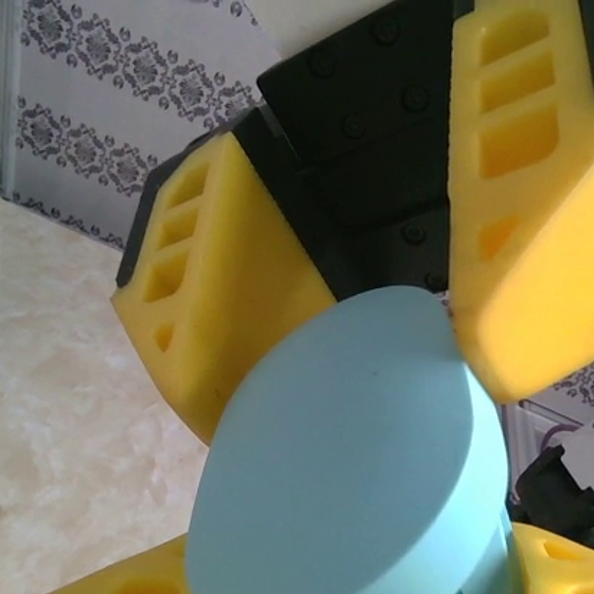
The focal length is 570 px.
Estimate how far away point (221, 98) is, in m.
0.683
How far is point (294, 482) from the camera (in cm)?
7.0
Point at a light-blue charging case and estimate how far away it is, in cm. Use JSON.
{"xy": [351, 555], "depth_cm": 6.0}
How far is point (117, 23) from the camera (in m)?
0.658
